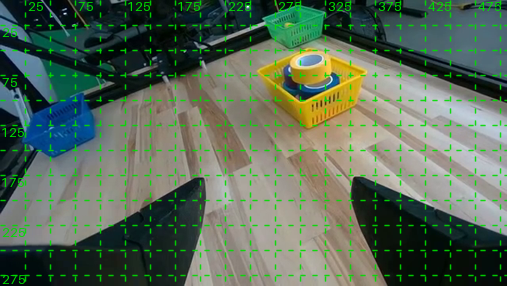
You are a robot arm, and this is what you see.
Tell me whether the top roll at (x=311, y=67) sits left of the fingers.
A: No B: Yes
A

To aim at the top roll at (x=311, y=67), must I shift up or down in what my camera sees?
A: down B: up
B

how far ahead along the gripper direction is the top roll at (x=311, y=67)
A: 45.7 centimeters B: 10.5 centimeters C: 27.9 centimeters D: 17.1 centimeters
C

